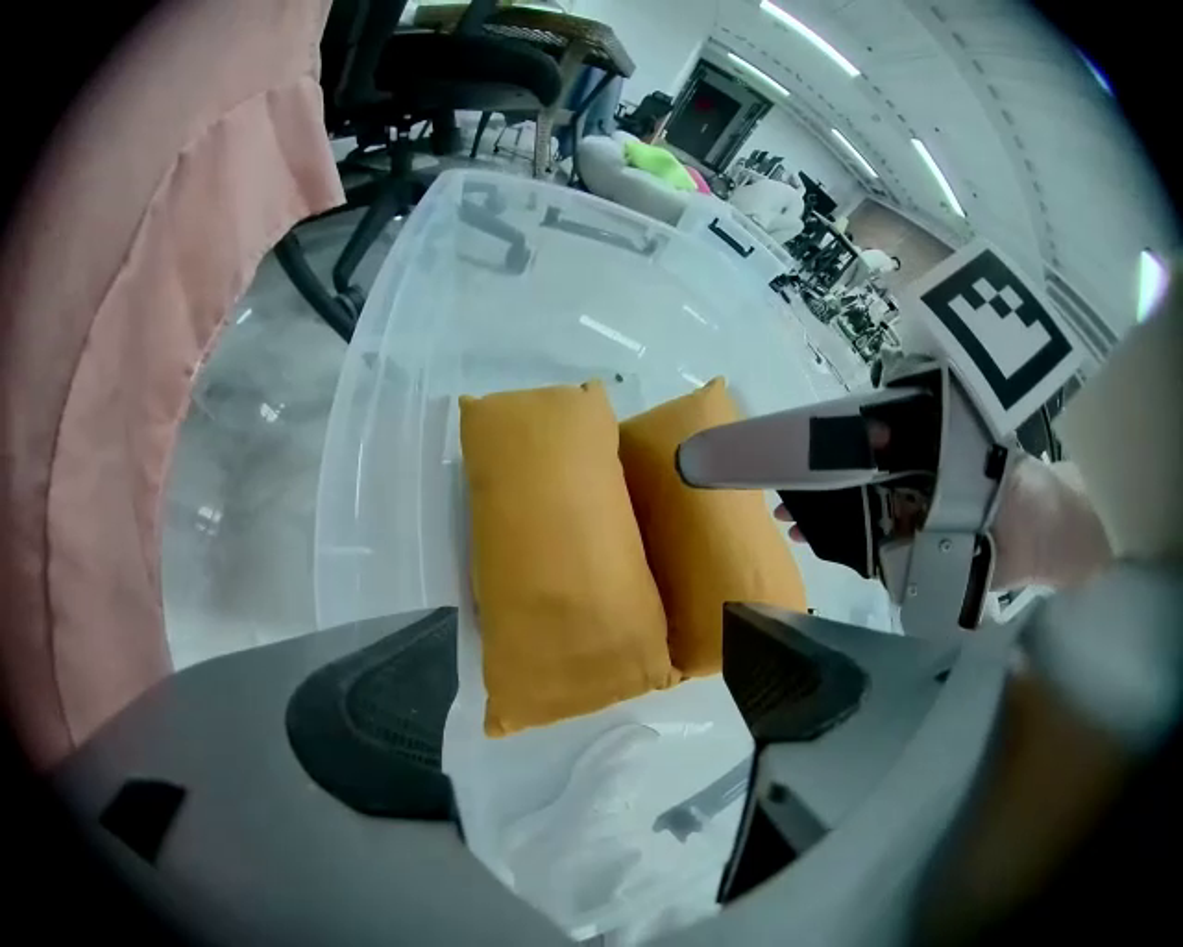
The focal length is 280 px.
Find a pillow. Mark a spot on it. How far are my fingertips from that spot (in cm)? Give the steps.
Where the fingertips would meet: pixel (613, 599), depth ≈ 11.0 cm
Pillow: pixel (573, 622), depth ≈ 22.0 cm
Forward = object depth − fingertip depth = 22.0 − 11.0 = 11.0 cm
Right of the fingertips ≈ -2.6 cm
Down from the fingertips ≈ 7.5 cm
Straight-line distance = √(forward² + right² + down²) = √(11.0² + (-2.6)² + 7.5²) = 13.6 cm
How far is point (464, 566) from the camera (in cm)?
33.6
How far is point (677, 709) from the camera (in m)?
0.36
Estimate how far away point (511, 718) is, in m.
0.19
